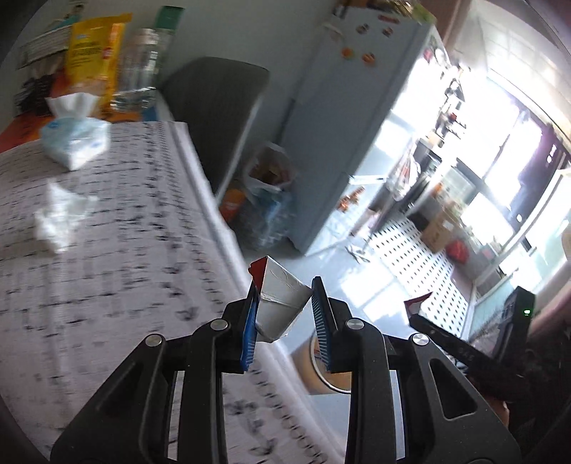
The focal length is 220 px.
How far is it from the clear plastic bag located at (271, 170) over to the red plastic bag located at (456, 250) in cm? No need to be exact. about 250 cm
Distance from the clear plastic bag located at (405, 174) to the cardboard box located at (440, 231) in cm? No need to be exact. about 119 cm
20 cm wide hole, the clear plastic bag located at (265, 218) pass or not no
